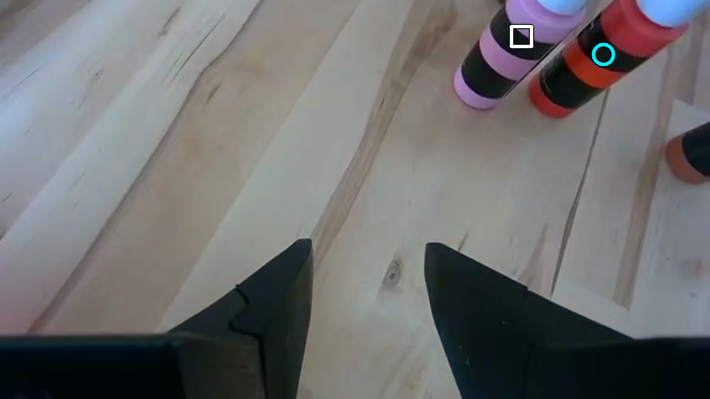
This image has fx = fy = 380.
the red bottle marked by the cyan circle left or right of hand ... Right.
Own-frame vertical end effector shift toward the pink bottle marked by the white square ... Up.
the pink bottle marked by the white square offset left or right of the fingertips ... 8 centimetres to the right.
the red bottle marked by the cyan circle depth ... 19 centimetres.
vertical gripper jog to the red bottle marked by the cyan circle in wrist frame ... 5 centimetres up.
